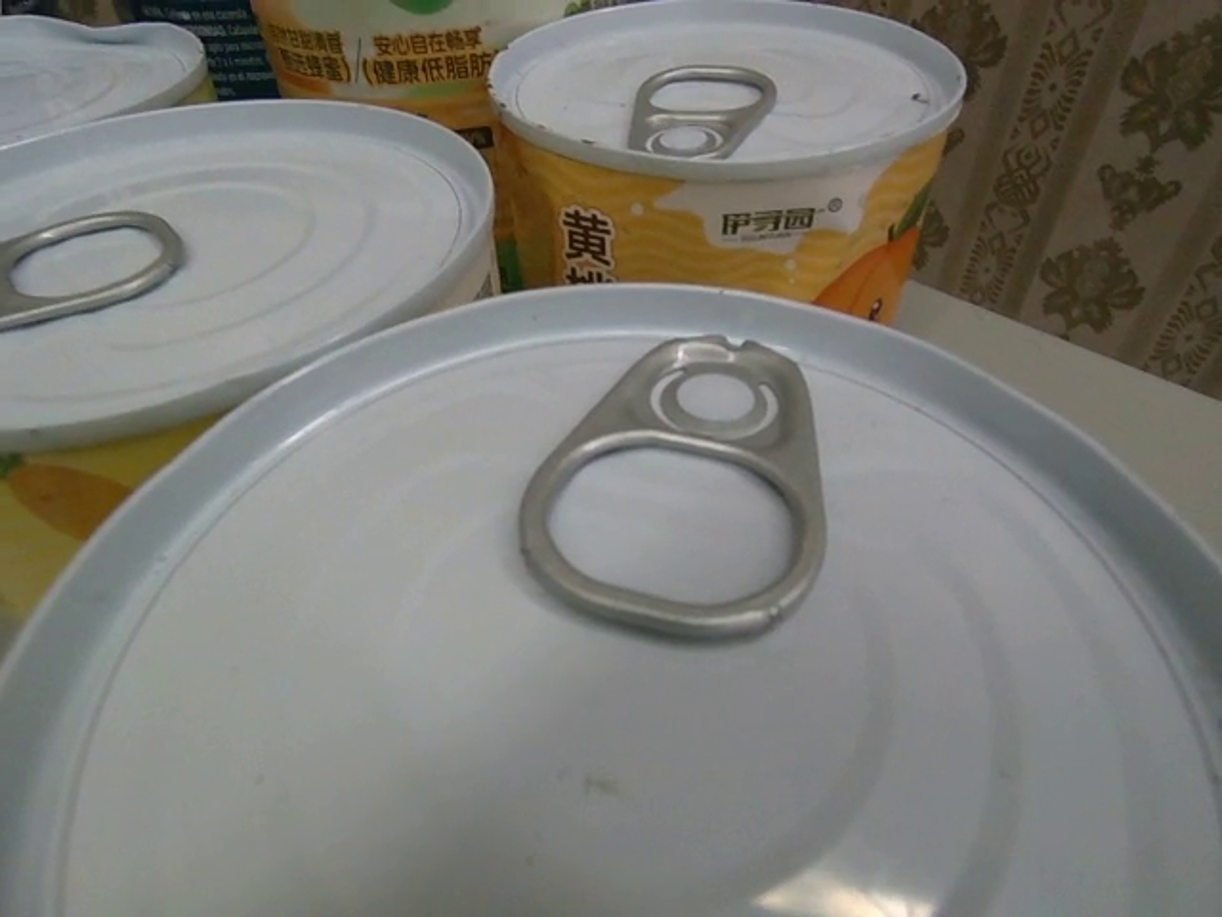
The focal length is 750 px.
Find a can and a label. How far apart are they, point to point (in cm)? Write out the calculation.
Can: at (749, 144), depth ≈ 10.2 cm
Label: at (825, 239), depth ≈ 10.3 cm
Offset in the image plane ≈ 1.7 cm
Depth offset = 10.3 - 10.2 = 0.1 cm
Straight-line distance = √(offset in the image plane² + depth offset²) = √(1.7² + 0.1²) = 1.7 cm
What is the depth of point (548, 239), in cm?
11.2
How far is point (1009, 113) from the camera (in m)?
0.505
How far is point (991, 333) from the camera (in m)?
0.169
